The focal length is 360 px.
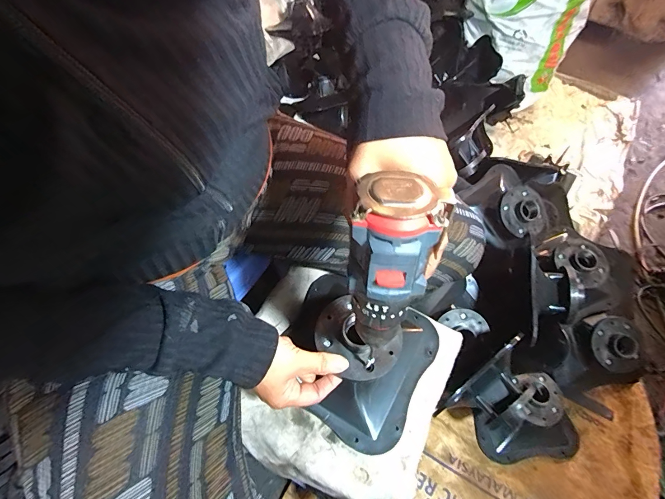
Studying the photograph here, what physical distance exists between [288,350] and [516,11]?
1217 mm

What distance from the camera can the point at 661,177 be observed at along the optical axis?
1.09 meters

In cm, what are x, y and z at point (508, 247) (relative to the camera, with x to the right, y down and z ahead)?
(35.2, -0.4, 72.3)

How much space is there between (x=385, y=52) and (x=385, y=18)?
2.6cm

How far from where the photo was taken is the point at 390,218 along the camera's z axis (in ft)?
0.70

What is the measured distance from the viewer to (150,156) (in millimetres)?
194

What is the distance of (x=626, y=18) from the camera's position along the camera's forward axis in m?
1.48

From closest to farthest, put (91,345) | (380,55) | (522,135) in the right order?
(380,55)
(91,345)
(522,135)

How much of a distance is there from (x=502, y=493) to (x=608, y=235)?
0.71 metres

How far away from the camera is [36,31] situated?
0.14 meters

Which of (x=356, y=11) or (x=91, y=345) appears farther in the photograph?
(x=91, y=345)

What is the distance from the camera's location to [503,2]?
1.07 meters

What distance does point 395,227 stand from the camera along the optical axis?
8.43 inches

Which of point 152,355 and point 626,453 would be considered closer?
point 152,355

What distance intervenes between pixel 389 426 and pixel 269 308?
21.0 centimetres

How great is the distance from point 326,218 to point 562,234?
0.58 m

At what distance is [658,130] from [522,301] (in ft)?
3.46

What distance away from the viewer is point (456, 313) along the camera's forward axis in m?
0.63

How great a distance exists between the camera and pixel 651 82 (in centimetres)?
143.2

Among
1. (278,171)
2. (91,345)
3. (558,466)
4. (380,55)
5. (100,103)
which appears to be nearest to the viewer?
(100,103)

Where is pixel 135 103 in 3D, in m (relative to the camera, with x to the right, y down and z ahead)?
(-0.099, -0.073, 0.181)

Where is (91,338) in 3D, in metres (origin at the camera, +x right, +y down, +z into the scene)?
(-0.202, 0.074, 0.302)

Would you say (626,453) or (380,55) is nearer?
(380,55)
